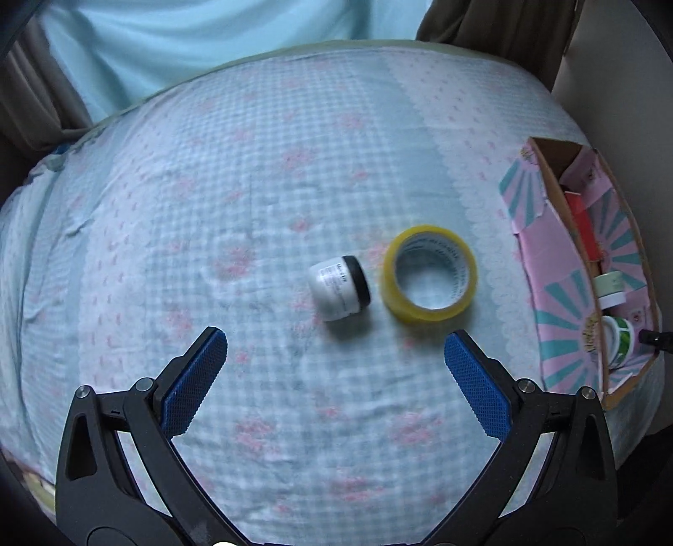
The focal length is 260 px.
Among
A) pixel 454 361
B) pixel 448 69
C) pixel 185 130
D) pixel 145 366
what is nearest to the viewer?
pixel 454 361

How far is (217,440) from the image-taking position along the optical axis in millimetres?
201

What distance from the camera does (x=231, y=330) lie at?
25.0 cm

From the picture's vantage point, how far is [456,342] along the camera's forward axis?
98 millimetres

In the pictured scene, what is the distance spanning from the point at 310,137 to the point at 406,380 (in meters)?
0.327

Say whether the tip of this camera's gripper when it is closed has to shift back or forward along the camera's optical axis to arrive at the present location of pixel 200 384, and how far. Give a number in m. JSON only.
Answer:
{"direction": "back", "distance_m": 0.050}

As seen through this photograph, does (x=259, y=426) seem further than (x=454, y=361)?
Yes

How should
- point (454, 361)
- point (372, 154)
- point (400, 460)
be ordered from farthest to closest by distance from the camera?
point (372, 154) → point (400, 460) → point (454, 361)

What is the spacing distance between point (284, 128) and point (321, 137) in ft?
0.209

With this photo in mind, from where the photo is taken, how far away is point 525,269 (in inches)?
10.11

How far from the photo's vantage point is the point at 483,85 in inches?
15.30

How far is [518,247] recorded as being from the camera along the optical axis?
10.52 inches

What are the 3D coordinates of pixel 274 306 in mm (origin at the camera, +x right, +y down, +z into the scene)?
(-64, 50, 259)

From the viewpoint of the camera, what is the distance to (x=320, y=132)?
0.341 meters

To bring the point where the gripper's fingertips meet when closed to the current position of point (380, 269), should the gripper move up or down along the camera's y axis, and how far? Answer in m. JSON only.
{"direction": "up", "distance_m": 0.022}

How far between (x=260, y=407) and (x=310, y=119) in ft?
1.268

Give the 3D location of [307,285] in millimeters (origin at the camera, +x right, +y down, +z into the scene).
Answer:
(-31, 29, 266)

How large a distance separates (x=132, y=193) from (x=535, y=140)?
589 mm

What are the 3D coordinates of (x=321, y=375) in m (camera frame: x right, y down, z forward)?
(-0.015, 0.113, 0.231)

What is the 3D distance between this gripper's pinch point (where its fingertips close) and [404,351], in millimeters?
138

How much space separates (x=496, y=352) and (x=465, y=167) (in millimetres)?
242

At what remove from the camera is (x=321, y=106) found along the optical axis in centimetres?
36.3

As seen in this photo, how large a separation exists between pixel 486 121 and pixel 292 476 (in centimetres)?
56.9

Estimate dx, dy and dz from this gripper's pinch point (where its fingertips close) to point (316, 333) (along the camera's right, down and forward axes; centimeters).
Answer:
(-1.9, 4.0, 11.7)

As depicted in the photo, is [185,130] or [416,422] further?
[185,130]

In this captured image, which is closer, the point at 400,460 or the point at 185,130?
the point at 400,460

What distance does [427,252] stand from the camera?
0.274 meters
